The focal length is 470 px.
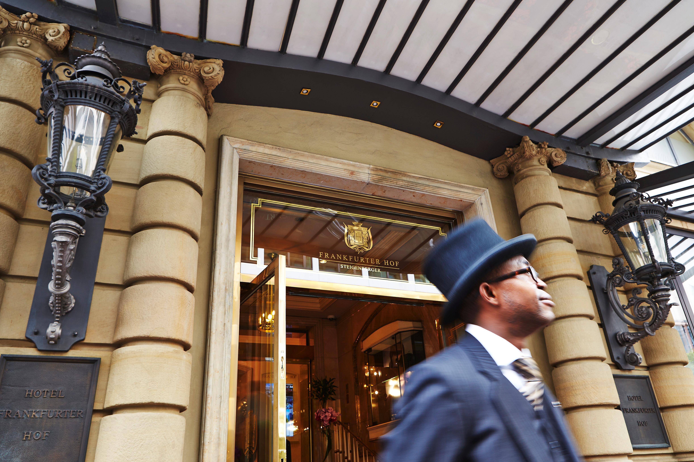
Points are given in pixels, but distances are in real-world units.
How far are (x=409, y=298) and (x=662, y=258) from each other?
10.0 ft

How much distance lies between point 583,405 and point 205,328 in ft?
13.9

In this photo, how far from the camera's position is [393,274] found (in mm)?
6264

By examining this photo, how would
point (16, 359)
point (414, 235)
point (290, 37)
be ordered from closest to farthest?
point (16, 359) → point (290, 37) → point (414, 235)

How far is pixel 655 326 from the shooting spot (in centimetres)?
581

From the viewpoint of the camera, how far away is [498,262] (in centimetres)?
151

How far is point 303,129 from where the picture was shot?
19.5 feet

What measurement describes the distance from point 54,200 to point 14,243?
0.82m

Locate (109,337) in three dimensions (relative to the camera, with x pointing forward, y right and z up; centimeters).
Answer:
(381, -194, -87)

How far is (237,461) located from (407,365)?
743 cm

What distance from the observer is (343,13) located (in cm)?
516

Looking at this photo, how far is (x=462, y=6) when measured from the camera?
16.9 feet

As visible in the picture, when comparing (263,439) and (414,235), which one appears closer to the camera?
(263,439)

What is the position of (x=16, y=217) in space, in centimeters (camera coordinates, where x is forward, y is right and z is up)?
(388, -275, 11)

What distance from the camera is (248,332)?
4.98 m

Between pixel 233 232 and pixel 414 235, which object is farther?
pixel 414 235

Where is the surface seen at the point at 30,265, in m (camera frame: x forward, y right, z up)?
(3.82, -2.60, -0.29)

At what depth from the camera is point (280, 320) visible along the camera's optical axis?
4521mm

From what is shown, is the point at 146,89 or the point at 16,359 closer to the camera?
the point at 16,359

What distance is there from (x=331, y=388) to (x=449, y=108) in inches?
363

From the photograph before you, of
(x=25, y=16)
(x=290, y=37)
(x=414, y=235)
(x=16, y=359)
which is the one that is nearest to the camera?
(x=16, y=359)

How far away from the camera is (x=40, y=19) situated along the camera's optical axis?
4.58 m

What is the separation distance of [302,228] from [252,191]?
2.54 feet
